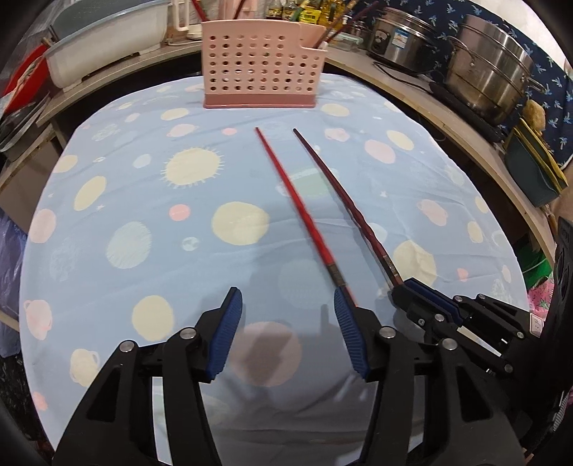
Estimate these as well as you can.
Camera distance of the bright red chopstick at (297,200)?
In this image, the depth of the bright red chopstick at (297,200) is roughly 20.4 cm.
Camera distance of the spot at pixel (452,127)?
In this image, the depth of the spot at pixel (452,127) is roughly 35.9 cm.
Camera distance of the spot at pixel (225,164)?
In this image, the depth of the spot at pixel (225,164) is roughly 22.4 cm.
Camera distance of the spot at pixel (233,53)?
In this image, the depth of the spot at pixel (233,53) is roughly 22.7 cm.
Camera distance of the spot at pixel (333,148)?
In this image, the depth of the spot at pixel (333,148) is roughly 26.2 cm.
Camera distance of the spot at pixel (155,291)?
In this image, the depth of the spot at pixel (155,291) is roughly 14.3 cm.
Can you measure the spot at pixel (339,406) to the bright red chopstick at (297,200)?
The straight-line distance between the spot at pixel (339,406) and the bright red chopstick at (297,200) is 17.6 cm.
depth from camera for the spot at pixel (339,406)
The camera depth at the spot at pixel (339,406) is 11.5 cm.
